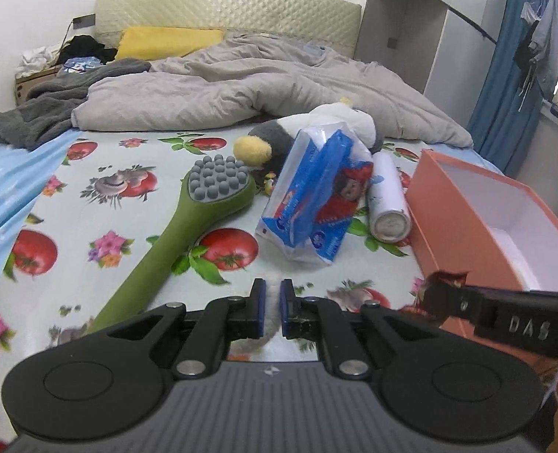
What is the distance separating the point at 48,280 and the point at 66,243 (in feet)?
0.20

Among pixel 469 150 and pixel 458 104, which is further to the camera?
pixel 458 104

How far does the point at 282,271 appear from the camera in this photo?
30.6 centimetres

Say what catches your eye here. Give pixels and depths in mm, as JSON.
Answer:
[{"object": "white spray can", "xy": [387, 200], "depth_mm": 363}, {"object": "green massage hammer", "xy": [186, 226], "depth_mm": 300}, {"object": "rumpled grey duvet", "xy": [256, 86], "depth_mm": 531}, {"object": "box wall", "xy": [455, 226], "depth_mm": 282}, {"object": "yellow pillow", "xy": [171, 42], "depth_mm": 1216}, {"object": "blue tissue pack", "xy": [311, 208], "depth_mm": 278}]

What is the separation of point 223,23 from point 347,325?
6.186 ft

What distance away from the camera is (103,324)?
0.624 ft

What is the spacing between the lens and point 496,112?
1668 millimetres

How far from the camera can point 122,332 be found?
0.07 m

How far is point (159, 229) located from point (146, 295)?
0.11m

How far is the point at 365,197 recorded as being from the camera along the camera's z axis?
44.9 centimetres

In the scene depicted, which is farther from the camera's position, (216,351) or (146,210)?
(146,210)

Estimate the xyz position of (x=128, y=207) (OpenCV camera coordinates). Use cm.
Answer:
(-20.4, -2.6, 33.7)

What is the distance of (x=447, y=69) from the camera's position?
1.51 m

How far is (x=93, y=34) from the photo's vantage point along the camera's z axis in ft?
3.75

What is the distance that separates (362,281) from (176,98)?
533 mm

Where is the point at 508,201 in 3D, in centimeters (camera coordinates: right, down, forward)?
(46.0, -4.8, 41.0)

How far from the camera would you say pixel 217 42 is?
133.0 cm

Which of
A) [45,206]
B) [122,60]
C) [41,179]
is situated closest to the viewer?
[45,206]
